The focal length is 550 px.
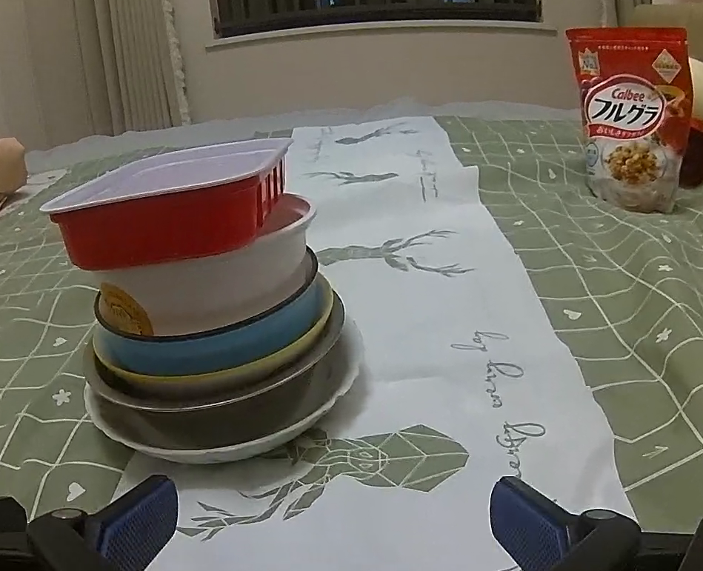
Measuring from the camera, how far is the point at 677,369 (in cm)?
31.1

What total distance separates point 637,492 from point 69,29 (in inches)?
101.19

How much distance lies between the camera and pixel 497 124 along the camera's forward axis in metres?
1.110

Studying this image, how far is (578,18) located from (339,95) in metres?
1.092

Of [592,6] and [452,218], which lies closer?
[452,218]

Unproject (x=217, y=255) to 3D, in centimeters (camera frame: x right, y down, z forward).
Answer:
(-6.4, -1.5, 26.0)

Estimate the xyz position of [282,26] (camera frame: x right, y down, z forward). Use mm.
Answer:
(-293, -1164, 2263)

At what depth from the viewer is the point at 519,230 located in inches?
23.03

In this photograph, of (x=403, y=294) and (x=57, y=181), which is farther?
(x=57, y=181)

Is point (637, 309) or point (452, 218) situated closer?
point (637, 309)

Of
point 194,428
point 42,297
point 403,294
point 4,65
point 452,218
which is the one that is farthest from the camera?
point 4,65

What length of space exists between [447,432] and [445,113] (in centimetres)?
108.2

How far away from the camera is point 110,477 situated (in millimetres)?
293

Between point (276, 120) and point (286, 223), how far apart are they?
1163 millimetres

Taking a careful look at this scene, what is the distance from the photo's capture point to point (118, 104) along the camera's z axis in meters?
2.277

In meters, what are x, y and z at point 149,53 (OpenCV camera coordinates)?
(-0.878, -1.055, 2.194)

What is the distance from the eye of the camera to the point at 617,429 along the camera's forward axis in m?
0.294

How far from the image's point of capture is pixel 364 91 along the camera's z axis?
2299 millimetres

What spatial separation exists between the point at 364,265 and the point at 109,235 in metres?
0.307

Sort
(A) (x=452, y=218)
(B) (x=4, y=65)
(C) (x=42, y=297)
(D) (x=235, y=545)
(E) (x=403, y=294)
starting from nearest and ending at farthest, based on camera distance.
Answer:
1. (D) (x=235, y=545)
2. (E) (x=403, y=294)
3. (C) (x=42, y=297)
4. (A) (x=452, y=218)
5. (B) (x=4, y=65)

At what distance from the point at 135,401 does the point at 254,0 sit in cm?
240.0

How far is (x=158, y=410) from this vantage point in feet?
0.909

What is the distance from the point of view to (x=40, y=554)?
67 mm
